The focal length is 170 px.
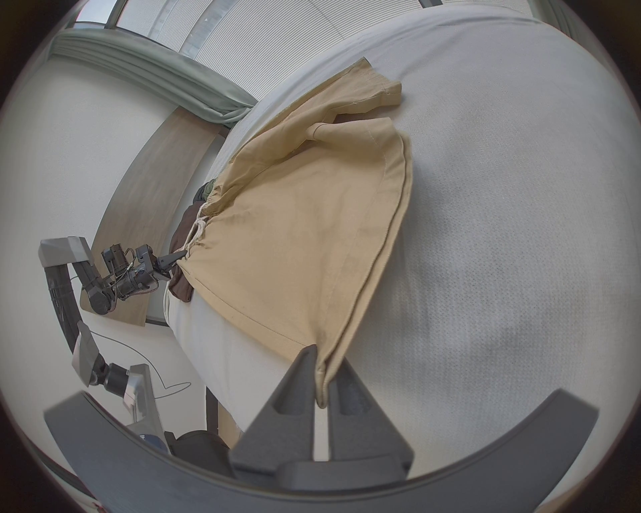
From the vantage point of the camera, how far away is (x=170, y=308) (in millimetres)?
631

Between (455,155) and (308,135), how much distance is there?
0.508 ft

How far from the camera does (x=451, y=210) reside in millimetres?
95

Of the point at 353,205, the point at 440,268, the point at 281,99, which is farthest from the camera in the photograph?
the point at 281,99

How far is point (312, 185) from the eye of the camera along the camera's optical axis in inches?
7.13

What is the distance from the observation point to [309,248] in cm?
15.7

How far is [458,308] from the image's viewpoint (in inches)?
3.10

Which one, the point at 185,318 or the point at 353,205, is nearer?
the point at 353,205

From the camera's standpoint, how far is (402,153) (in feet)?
0.321

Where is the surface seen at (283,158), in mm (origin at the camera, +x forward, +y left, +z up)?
(244, 57, 151)

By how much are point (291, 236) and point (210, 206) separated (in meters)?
0.297

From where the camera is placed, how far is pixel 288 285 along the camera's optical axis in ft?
0.525

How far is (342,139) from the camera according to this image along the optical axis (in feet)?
0.467

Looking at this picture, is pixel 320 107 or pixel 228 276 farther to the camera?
pixel 228 276

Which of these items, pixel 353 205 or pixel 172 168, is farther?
pixel 172 168

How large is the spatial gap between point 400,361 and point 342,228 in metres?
0.102

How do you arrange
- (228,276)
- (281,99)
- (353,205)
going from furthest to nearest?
(281,99), (228,276), (353,205)

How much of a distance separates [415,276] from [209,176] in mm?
1070

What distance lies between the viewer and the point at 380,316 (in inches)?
4.21

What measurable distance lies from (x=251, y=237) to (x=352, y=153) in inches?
6.27

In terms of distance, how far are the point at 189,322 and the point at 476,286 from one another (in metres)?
0.539

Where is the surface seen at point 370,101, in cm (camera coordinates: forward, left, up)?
(14.5, -5.5, 16.9)

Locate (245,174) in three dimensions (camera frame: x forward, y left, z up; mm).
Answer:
(279, 134, 147)
